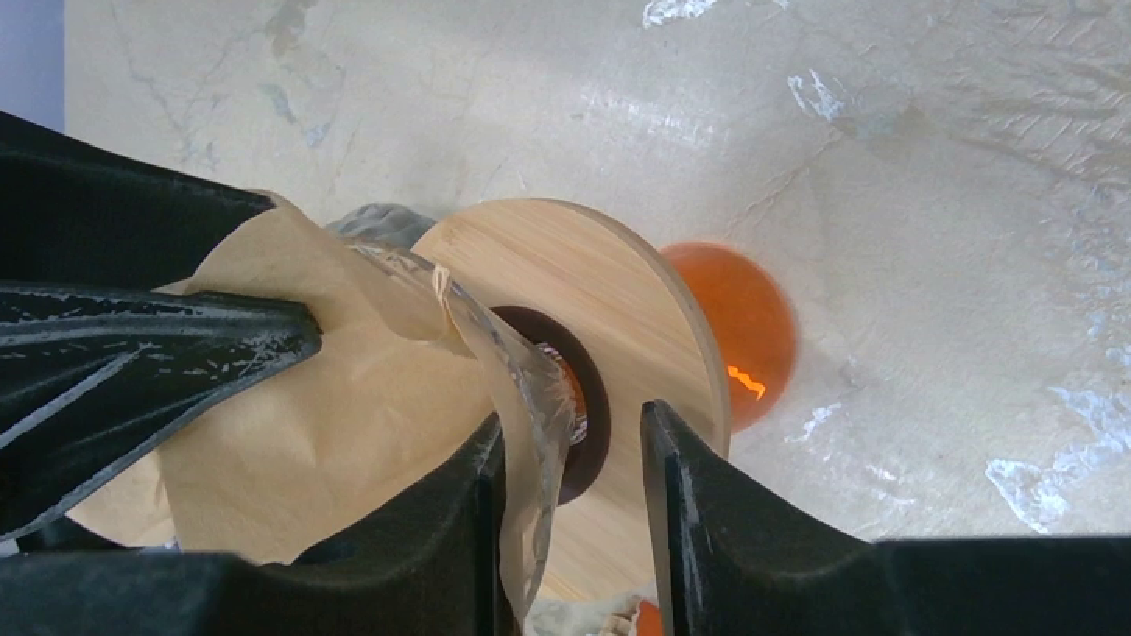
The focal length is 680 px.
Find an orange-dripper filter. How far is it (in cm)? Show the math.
Pixel: (736, 290)
Endpoints: (711, 243), (774, 402)
Size in the image = sqrt((774 - 711)**2 + (402 - 243)**2) = 171 px
True size ~ 7.7 cm
Distance = focal length * true size / size in the image = 680 * 7.7 / 171 = 30.6 cm
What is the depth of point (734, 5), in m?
0.280
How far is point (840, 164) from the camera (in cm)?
27.1
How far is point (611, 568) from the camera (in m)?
0.193
